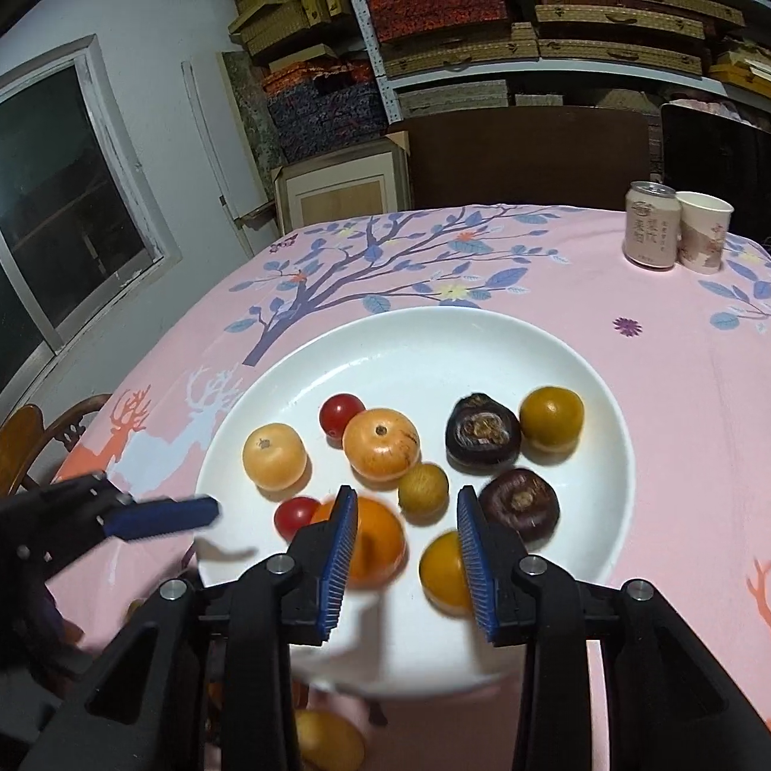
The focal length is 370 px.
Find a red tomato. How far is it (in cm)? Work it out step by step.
Position in the image: (338, 410)
Endpoints: (324, 432), (352, 395)
Span in pixels = sqrt((352 - 324)^2 + (432 - 395)^2) = 46 px
Physical span ≈ 2.9 cm
Distance = focal length * physical span / span in pixels = 370 * 2.9 / 46 = 23.3 cm
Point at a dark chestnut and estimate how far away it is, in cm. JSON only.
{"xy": [516, 499], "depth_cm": 16.5}
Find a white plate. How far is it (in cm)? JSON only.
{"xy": [413, 362], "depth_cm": 27.4}
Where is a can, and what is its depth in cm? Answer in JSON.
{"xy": [650, 236], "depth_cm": 29.4}
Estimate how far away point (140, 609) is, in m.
0.05
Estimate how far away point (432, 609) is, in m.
0.16
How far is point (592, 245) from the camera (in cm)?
37.1
